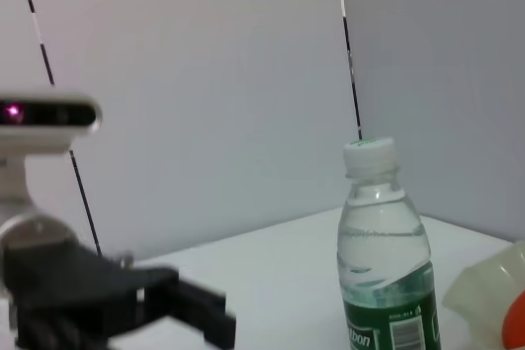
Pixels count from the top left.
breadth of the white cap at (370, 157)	29 mm
